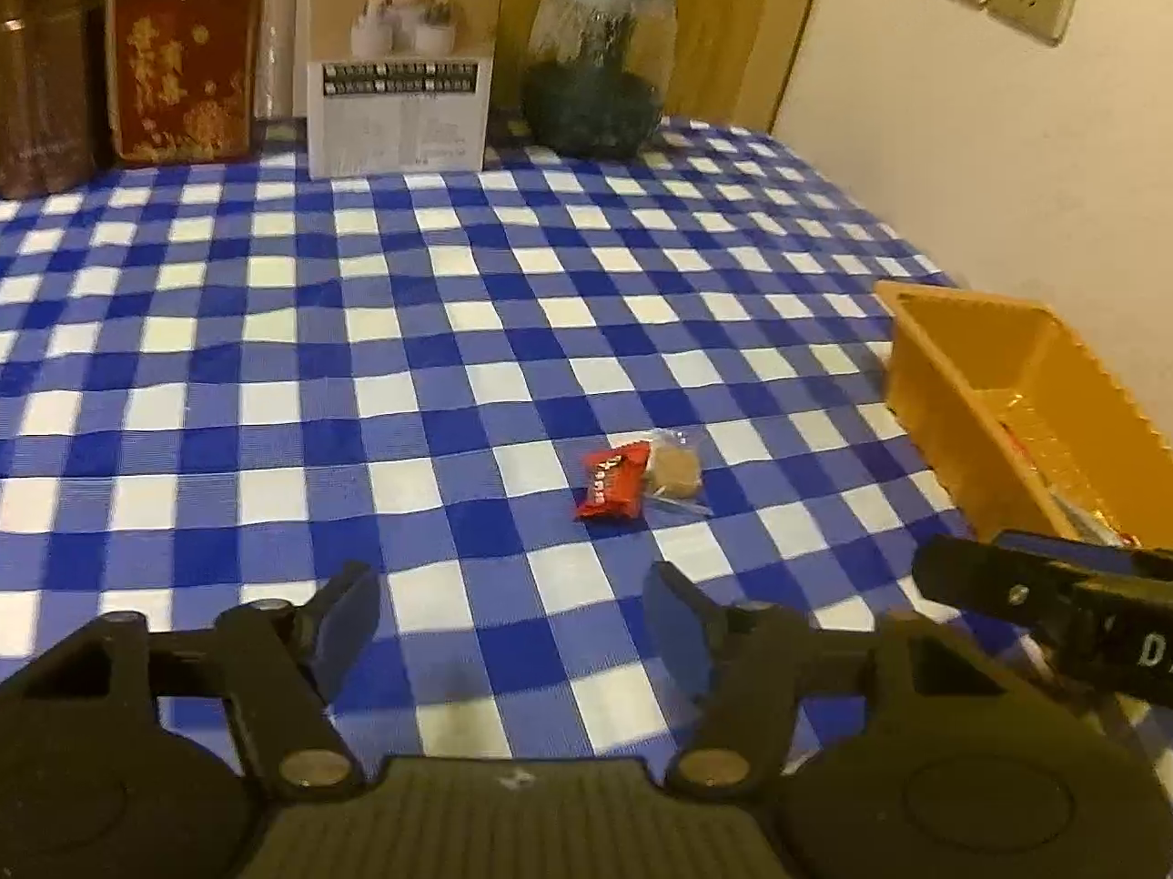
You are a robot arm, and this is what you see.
### Does the blue-and-white checked cloth at (166, 393) need to be pushed right or left to be horizontally centred in the photo?
A) right
B) left
A

### Imagine someone sliding the brown canister over to the red candy. Right or left, in the image?
A) right
B) left
A

### To place the orange tray at (1076, 409) at the blue-and-white checked cloth at (166, 393), which direction across the image would it travel, left or right?
A) right
B) left
B

### As the frame is displayed, does the brown canister sit down or up from the orange tray at (1076, 409)?
A) down
B) up
B

### Down or up: in the picture, where is the brown canister compared with the red candy?
A) up
B) down
A

### Toward the brown canister in the image: is the blue-and-white checked cloth at (166, 393) moved up or down?
A) down
B) up
B

### Would the gripper, opening to 5cm, be too small for the red candy?
A) Yes
B) No
B

